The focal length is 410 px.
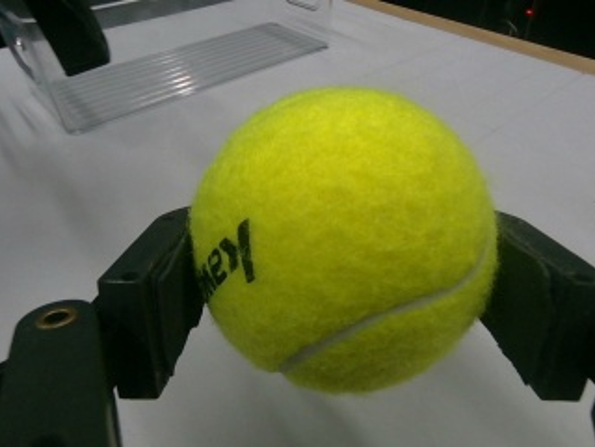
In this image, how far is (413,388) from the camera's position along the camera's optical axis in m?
0.143

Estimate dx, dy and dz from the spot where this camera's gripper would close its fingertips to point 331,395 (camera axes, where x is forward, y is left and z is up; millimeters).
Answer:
(29, -2, -54)

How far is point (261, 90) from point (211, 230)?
0.910ft

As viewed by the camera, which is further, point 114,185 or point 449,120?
point 449,120

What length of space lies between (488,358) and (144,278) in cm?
13.7

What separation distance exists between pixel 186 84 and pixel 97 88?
6.6cm

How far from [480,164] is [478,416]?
0.512 ft

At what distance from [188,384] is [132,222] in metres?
0.097

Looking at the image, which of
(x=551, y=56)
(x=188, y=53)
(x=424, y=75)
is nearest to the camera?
(x=188, y=53)

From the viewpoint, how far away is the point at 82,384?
0.160 feet

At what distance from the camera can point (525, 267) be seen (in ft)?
0.235

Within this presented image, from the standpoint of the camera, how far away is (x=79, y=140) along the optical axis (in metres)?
0.266

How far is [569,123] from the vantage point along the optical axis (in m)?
0.279

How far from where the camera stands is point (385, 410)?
13.8 cm

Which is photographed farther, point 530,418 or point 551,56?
point 551,56

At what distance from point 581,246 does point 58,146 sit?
0.305 m

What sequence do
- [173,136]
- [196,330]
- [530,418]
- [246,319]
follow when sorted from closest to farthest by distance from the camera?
[246,319] < [530,418] < [196,330] < [173,136]

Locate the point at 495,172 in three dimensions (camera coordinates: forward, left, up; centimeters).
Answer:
(23.9, -11.8, 3.0)

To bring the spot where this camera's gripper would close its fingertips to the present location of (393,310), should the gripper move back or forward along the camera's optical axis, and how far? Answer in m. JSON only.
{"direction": "back", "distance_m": 0.056}

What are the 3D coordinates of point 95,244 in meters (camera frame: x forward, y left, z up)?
(0.196, 0.098, -0.010)

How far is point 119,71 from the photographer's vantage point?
270 mm

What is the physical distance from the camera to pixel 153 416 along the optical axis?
0.137 metres

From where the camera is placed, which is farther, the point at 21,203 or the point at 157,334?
the point at 21,203

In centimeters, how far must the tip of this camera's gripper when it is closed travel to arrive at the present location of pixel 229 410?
7.2

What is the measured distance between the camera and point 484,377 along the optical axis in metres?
0.146

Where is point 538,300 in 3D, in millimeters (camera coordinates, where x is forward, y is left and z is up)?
(67, -40, -13)

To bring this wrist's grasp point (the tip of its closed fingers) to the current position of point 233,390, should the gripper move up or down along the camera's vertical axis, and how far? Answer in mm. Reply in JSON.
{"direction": "down", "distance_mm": 53}
